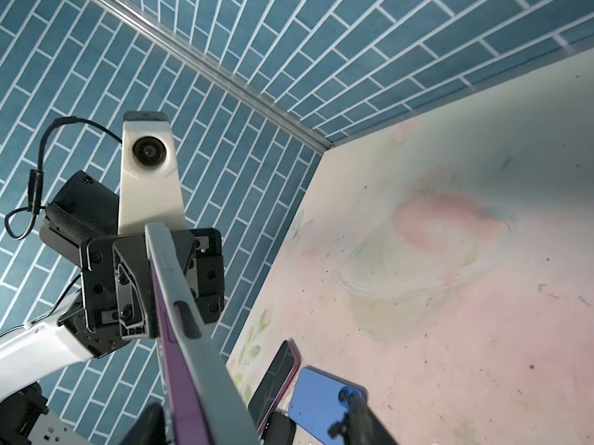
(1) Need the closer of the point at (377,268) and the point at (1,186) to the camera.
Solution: the point at (377,268)
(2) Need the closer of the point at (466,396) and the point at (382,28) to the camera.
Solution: the point at (466,396)
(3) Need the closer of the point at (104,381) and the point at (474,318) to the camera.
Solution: the point at (474,318)
